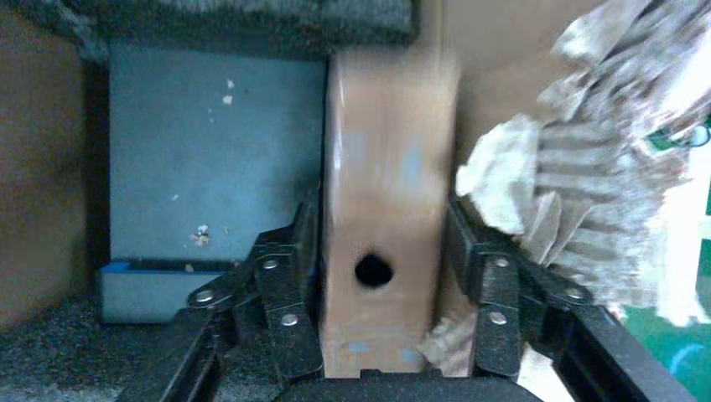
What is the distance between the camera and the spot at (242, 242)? 9.9 inches
